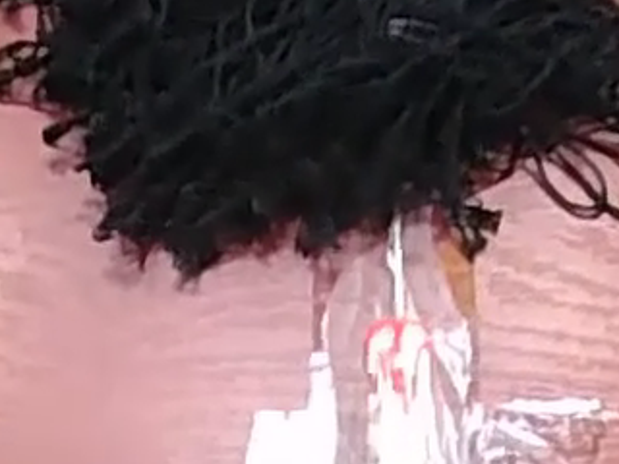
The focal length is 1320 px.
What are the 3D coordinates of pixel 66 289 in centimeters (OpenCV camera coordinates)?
(-6.3, 1.5, 34.2)

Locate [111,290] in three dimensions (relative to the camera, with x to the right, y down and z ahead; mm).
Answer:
(-51, 15, 341)

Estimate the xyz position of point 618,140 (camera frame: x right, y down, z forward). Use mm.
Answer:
(87, -26, 373)

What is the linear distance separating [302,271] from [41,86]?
0.099 metres

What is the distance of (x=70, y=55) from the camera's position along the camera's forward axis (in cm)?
36.9

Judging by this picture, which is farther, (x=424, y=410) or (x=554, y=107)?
(x=554, y=107)

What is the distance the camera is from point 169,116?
34.3cm

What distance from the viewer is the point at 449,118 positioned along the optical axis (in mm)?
349

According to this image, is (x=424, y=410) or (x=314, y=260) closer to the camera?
(x=424, y=410)

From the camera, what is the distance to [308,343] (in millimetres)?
331

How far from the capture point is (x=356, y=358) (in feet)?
1.058

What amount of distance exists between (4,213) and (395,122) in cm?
10.8

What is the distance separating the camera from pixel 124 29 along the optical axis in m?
0.362

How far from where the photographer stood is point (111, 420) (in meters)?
0.320

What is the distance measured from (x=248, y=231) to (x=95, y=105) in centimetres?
5.6

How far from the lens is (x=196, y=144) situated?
1.108ft

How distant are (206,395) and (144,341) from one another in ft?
0.073

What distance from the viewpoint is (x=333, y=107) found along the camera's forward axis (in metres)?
0.340
